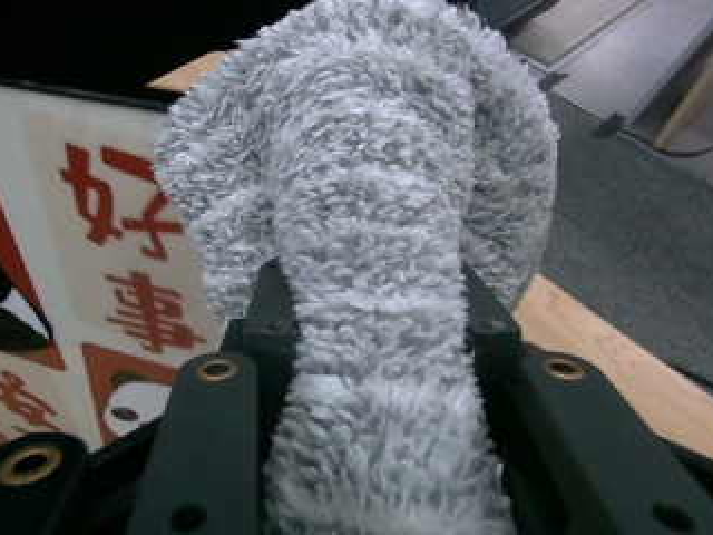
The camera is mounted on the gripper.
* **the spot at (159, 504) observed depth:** 2 inches
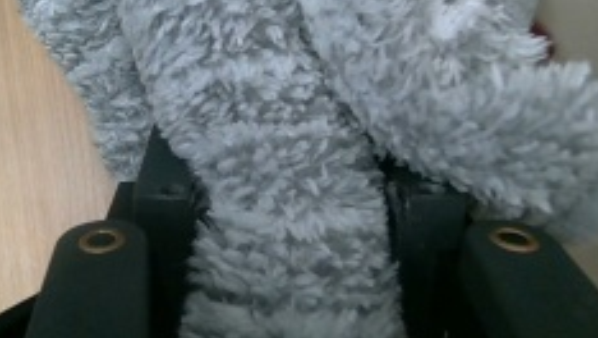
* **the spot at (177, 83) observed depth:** 3 inches
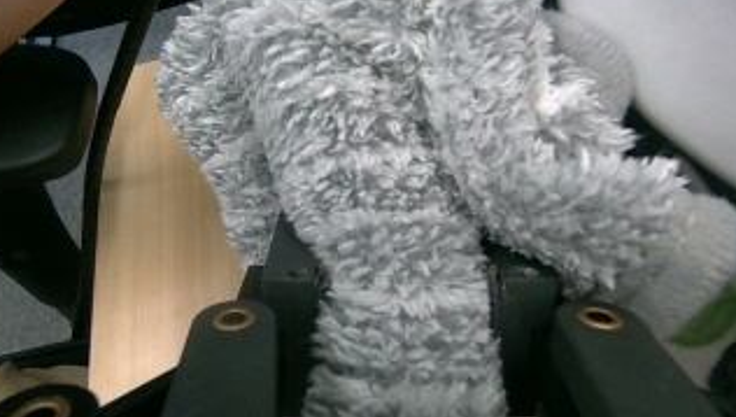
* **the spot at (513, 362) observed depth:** 3 inches
